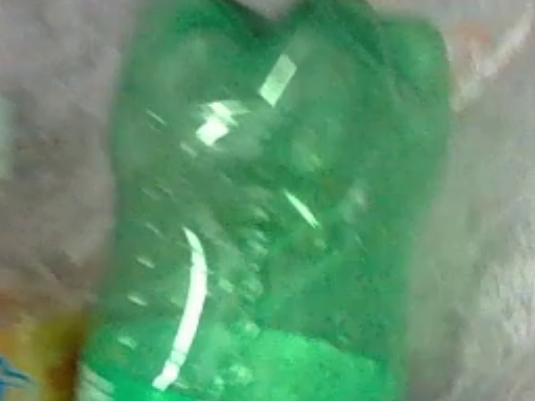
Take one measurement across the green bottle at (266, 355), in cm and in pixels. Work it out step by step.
Real span ~ 5.5 cm
Endpoints: (89, 333), (402, 372)
Span in the image = sqrt((402 - 89)**2 + (372 - 333)**2) = 315 px
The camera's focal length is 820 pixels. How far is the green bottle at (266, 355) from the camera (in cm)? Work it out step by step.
Depth = focal length * real span / span in the image = 820 * 5.5 / 315 = 14.3 cm
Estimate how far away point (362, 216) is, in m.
0.13
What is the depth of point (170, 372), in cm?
13.4
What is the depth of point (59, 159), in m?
0.20
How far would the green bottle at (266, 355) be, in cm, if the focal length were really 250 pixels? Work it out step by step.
Depth = focal length * real span / span in the image = 250 * 5.5 / 315 = 4.4 cm
